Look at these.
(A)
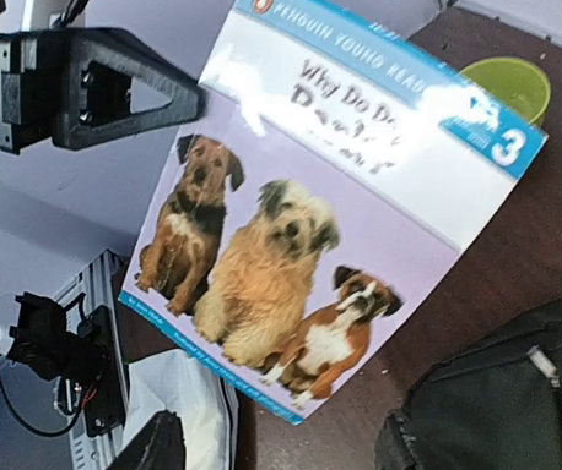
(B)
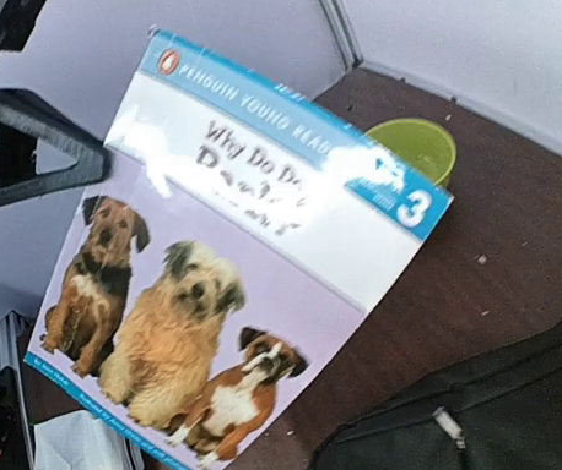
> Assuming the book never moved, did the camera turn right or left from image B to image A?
left
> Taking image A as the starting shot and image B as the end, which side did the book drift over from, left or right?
right
